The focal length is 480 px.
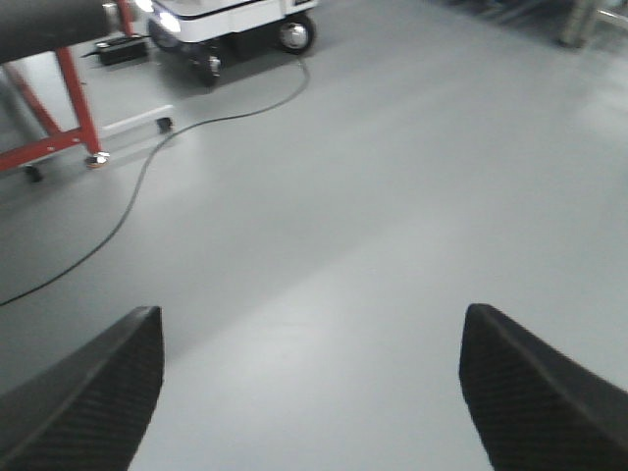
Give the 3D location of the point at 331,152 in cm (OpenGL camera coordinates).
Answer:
(6.7, 25.8, -185.6)

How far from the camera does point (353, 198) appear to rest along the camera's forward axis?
4.987 ft

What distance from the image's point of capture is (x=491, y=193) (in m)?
1.527

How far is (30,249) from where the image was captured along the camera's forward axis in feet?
4.517

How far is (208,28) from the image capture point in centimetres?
195.7

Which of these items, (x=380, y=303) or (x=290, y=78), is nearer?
(x=380, y=303)

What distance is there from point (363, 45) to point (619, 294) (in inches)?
69.04

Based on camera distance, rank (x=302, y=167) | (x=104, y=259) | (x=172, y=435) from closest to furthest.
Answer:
(x=172, y=435), (x=104, y=259), (x=302, y=167)

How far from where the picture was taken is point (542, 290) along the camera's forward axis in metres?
1.254

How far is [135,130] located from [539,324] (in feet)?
5.155

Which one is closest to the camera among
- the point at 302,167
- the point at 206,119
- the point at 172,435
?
the point at 172,435

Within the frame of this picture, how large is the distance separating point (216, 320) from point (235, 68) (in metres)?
1.416

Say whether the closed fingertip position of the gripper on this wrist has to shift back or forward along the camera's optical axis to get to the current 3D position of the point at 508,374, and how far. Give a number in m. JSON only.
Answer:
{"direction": "back", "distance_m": 0.024}

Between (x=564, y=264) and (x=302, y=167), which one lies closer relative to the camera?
(x=564, y=264)

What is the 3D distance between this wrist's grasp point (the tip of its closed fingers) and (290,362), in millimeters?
1144

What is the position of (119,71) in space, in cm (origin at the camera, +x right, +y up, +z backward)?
(-89.5, 68.6, -224.7)

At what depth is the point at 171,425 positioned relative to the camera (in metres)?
1.100

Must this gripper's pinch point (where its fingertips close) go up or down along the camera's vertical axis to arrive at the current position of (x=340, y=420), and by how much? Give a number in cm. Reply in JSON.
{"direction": "down", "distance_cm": 43.2}

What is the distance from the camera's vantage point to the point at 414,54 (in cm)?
245.9

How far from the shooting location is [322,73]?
229.7cm

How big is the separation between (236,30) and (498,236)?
4.525ft

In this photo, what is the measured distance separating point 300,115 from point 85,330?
1.186 meters

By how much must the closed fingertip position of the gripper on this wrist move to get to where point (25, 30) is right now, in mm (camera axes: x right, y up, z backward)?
(-486, 349, -702)

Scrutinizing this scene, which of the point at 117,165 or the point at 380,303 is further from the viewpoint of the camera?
the point at 117,165

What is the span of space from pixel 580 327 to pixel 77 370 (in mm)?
1308

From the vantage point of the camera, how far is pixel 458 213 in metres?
1.464

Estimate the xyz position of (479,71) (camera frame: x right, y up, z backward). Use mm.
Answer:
(799, 720, -2356)
